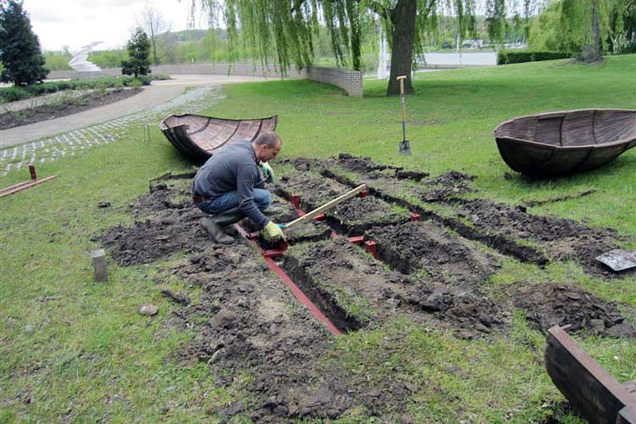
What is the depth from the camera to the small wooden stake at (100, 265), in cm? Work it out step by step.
Edge pixels: (97, 249), (103, 281)
Real size across the line of sight ≈ 29.0 cm
Apparent size = √((103 − 97)² + (281 − 249)²) = 33 px
Focal length ≈ 510 px
Distance from the camera = focal length × real size ÷ apparent size = 510 × 29.0 ÷ 33 = 448.2 cm
